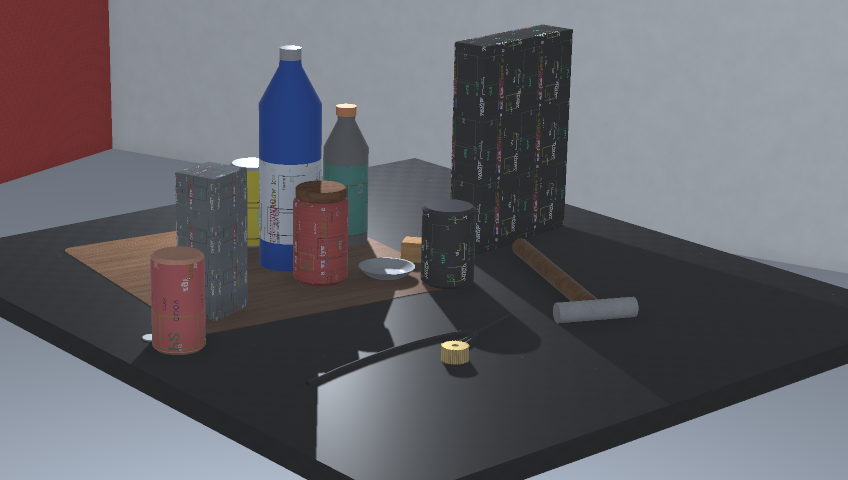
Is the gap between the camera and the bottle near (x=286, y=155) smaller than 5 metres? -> Yes.
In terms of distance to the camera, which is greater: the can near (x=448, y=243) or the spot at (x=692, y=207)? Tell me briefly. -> That's the spot at (x=692, y=207).
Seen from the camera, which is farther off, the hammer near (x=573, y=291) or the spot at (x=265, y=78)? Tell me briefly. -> It's the spot at (x=265, y=78).
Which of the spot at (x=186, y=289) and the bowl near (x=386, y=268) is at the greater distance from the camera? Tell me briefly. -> The bowl near (x=386, y=268) is the more distant one.
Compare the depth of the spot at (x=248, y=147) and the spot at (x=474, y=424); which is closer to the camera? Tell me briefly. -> The spot at (x=474, y=424) is nearer the lens.
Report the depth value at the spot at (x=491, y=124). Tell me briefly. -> I'd say 2.63 metres.
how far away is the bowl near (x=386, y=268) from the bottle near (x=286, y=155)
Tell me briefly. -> It comes to 0.22 metres.
